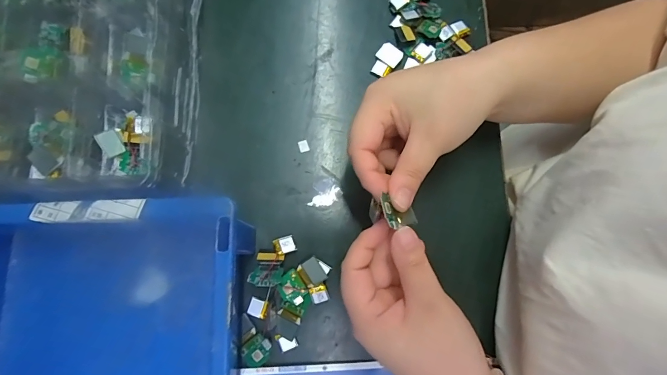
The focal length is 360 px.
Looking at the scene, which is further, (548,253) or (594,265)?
(548,253)

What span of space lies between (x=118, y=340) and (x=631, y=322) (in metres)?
0.328

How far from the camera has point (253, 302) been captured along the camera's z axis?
28.9 cm

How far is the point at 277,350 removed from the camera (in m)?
0.280

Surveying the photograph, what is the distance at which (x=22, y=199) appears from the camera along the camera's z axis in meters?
0.245

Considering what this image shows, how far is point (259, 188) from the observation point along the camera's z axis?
30.8cm

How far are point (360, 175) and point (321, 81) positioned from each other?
13.6cm

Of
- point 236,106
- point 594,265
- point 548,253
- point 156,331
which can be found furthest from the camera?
point 236,106

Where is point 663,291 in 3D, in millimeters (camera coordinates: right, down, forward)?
(166, 53, 176)

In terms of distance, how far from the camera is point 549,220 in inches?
9.62

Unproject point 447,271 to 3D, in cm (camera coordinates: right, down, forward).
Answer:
(10.2, 7.5, 31.5)

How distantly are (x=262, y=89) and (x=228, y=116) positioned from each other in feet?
0.131

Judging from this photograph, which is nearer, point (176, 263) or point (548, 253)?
point (548, 253)

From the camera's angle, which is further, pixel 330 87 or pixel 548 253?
pixel 330 87

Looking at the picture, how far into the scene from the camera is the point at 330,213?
0.306 m

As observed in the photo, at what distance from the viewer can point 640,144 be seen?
20.0cm

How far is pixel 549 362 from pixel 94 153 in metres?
0.335

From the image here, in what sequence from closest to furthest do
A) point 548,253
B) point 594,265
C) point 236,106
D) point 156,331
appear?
1. point 594,265
2. point 548,253
3. point 156,331
4. point 236,106

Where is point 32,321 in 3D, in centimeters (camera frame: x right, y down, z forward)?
(-23.0, 10.3, 27.7)

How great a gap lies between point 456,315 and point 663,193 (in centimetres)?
12.8

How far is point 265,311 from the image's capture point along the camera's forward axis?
28.6cm

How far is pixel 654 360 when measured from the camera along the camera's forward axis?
158mm
